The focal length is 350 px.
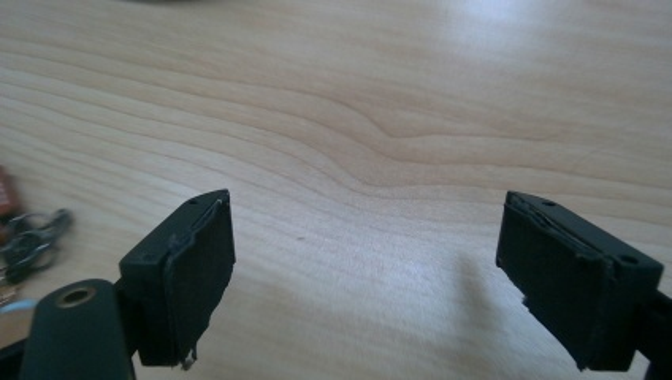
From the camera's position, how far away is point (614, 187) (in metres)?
0.127

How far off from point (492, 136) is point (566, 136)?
0.029m

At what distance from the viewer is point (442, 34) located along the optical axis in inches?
6.74

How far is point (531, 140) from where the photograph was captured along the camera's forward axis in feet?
0.457

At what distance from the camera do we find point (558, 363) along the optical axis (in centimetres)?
10.3

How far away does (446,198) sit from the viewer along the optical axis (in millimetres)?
131

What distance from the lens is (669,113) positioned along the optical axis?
5.50 inches

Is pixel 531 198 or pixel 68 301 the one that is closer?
pixel 68 301

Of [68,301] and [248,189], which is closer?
[68,301]

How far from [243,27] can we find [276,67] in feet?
0.126

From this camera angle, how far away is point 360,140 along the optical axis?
14.6cm

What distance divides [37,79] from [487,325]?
0.241 metres

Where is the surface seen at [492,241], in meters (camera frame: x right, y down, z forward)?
(0.056, 0.018, 0.122)

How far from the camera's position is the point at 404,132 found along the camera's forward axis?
0.146 metres

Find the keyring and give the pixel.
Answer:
(24,238)

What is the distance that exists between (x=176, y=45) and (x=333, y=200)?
128 millimetres

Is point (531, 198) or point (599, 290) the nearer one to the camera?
point (599, 290)

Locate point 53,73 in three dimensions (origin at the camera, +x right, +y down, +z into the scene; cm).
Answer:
(-15.1, -6.2, 18.3)
